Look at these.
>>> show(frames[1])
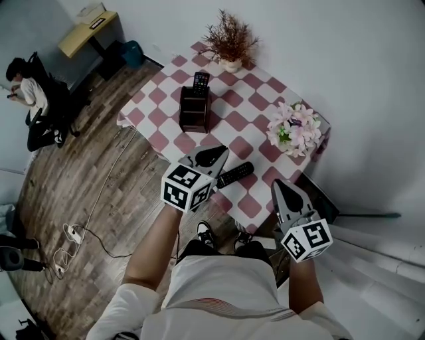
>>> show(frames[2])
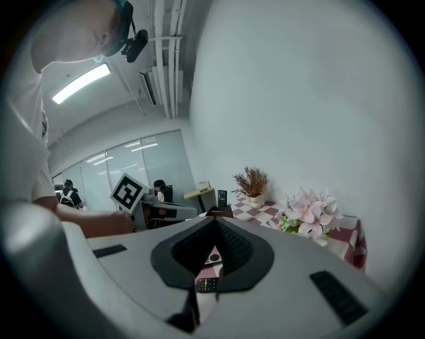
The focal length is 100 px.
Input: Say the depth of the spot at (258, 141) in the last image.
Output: 57.8 cm
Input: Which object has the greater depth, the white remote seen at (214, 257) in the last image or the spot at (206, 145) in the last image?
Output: the spot at (206, 145) in the last image
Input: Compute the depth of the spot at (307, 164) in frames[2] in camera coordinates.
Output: 33.3 cm
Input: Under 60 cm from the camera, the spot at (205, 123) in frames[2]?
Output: no
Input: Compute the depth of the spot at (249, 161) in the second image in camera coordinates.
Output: 72.1 cm
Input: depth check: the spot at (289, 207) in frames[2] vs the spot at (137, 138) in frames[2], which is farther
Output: the spot at (137, 138) in frames[2]
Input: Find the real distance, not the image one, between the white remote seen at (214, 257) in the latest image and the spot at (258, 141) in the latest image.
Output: 62.8 cm
